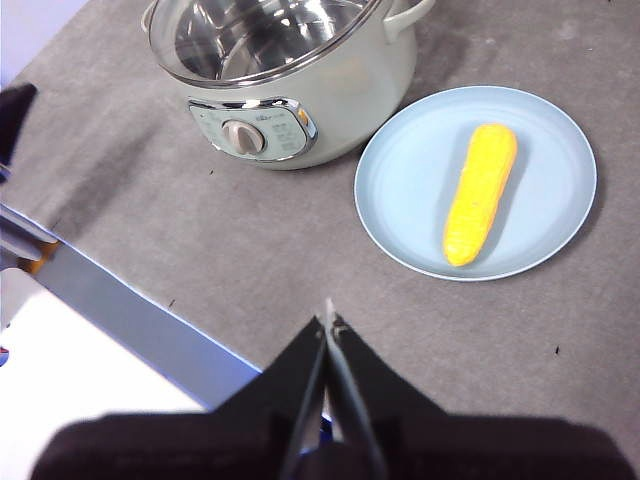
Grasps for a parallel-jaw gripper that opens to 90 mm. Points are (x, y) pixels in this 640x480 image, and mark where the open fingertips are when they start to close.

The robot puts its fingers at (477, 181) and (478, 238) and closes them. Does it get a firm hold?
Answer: No

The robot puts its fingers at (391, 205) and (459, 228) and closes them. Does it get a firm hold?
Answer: No

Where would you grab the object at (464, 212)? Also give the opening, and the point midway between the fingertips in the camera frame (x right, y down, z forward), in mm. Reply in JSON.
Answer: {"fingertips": [[446, 197], [512, 211]], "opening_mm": 56, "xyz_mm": [131, -30, 393]}

